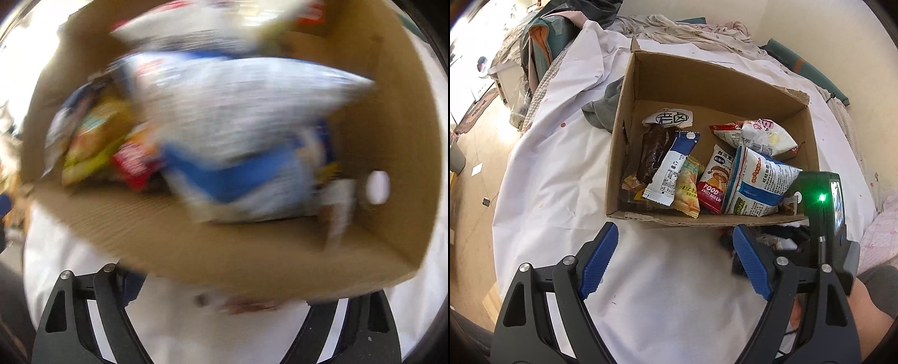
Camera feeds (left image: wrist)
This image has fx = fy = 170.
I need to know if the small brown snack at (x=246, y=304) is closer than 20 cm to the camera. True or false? true
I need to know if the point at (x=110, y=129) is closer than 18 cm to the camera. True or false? true
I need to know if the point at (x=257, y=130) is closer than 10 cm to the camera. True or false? true
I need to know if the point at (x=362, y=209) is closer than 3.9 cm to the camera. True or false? false
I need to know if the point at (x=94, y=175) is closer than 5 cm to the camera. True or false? false
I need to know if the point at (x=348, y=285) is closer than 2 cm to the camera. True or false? false
